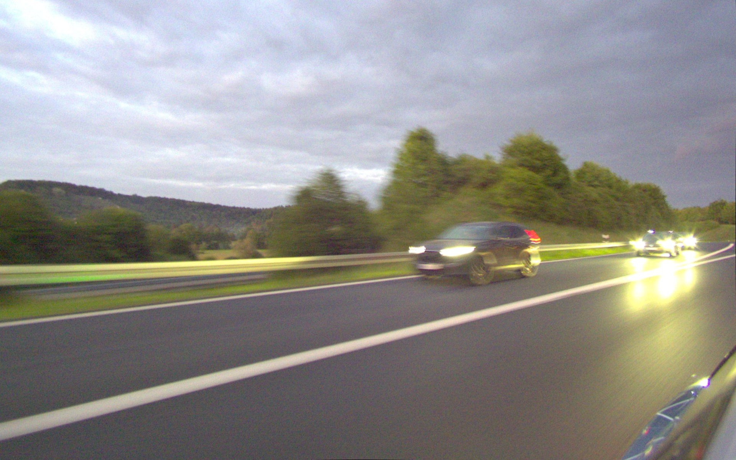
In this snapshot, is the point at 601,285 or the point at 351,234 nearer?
the point at 601,285

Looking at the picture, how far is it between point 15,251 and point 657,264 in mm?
59405

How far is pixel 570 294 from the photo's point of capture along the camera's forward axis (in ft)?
27.4

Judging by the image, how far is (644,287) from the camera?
9.52 metres

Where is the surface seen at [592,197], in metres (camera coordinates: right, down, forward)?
(25.64, -3.02, 42.52)

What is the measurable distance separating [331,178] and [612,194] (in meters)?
43.8

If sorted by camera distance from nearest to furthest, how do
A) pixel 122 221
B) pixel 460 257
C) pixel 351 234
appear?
pixel 460 257 → pixel 351 234 → pixel 122 221

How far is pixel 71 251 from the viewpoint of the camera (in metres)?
48.9

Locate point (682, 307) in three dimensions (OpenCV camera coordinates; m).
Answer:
(6.02, 1.48, 7.18)

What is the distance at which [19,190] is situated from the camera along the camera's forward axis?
47.3m

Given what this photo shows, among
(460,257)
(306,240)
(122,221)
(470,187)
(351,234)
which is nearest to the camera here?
(460,257)

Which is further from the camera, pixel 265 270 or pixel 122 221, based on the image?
pixel 122 221

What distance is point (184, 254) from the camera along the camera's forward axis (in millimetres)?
67460

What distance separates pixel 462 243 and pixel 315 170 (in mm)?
23977

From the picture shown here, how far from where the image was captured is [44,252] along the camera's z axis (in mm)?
47743

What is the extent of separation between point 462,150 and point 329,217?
18.6 metres

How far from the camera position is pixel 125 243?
183 feet

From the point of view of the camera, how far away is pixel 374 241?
36.4 m

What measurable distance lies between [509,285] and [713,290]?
4.81 m

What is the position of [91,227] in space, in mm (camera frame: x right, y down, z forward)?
(-37936, 241, 53240)

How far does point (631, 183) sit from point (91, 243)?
8644 cm

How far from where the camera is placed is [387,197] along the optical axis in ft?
93.2
